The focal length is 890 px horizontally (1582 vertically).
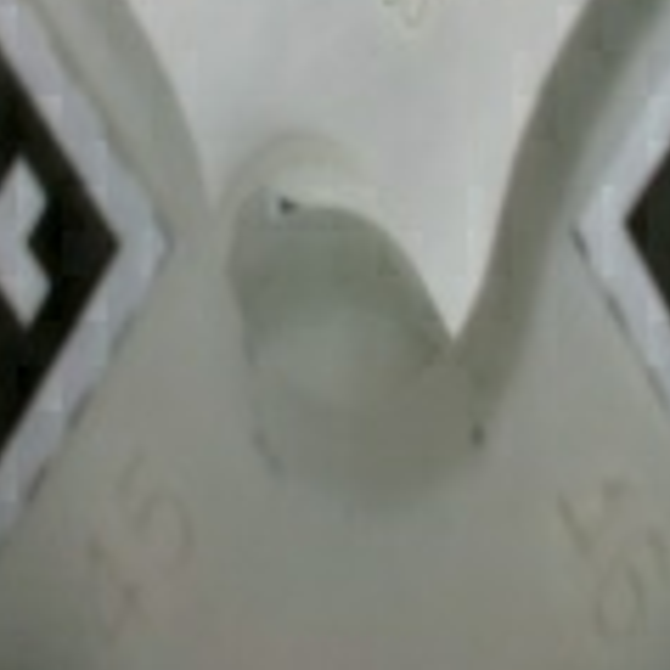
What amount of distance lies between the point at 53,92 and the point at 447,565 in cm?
3.6

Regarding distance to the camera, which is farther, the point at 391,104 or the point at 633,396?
the point at 391,104

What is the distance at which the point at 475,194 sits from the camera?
7.12 inches

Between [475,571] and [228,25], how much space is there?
11.5cm

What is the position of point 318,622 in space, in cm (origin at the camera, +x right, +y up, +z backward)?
(-0.1, -1.3, -7.2)

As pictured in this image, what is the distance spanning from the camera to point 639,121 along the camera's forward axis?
0.205 ft

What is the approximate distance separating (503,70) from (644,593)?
0.114 meters

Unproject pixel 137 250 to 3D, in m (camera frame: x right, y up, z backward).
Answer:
(-0.014, 0.003, -0.062)

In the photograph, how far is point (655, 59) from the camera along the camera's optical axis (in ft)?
0.203

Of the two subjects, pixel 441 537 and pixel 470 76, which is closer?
pixel 441 537

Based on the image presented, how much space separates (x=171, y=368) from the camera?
6.5 centimetres

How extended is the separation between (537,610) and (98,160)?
3.9 cm

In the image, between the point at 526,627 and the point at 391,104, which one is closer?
the point at 526,627

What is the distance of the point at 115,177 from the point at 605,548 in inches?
1.60

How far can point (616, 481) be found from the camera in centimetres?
6.9

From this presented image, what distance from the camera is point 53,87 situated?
59mm

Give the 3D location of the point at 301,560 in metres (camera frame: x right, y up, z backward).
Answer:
(-0.003, -0.010, -0.070)

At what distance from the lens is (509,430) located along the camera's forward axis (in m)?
0.068

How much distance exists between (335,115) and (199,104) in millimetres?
27

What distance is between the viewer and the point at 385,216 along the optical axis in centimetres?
17.9

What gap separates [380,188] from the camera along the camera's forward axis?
17.8 centimetres
